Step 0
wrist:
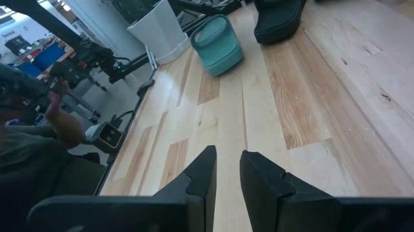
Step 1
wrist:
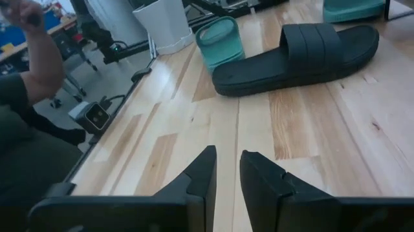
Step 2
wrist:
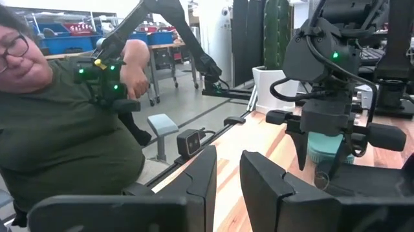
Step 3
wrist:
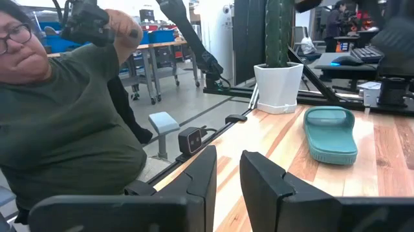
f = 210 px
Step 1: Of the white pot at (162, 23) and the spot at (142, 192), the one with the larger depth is the white pot at (162, 23).
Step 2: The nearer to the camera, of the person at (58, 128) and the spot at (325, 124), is the spot at (325, 124).
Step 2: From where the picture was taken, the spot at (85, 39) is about 2.611 meters away.
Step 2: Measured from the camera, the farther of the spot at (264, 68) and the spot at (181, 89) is the spot at (181, 89).
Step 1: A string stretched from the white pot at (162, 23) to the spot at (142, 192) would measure 0.466 meters.
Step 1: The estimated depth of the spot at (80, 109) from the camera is 0.406 meters.
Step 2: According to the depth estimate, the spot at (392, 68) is 0.540 meters from the camera.
